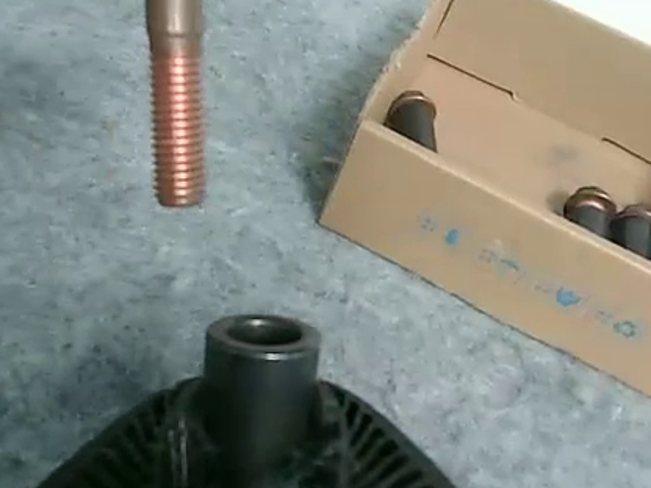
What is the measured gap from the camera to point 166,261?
23.9 centimetres

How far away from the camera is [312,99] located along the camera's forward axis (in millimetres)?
323

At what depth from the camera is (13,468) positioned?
18.0 centimetres

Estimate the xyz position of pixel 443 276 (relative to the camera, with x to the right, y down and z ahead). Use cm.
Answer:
(4.4, 1.2, 26.3)

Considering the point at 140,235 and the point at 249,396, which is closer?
the point at 249,396

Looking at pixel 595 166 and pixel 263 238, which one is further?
pixel 595 166

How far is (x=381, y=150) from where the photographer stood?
0.238 meters

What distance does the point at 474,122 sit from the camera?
346 millimetres

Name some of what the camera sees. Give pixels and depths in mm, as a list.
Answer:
- dark sleeve (262, 413): 107 mm

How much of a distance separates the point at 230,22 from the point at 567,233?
197mm

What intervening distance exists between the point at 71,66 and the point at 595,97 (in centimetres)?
24.5

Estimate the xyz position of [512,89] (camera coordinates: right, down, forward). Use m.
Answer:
(0.095, -0.078, 0.367)

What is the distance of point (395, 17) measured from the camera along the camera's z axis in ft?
1.288

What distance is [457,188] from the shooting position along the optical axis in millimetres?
236

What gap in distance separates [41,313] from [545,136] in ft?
0.828

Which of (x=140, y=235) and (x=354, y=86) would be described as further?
(x=354, y=86)

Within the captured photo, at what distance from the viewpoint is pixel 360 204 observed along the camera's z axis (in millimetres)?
256

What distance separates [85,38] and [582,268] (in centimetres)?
22.3
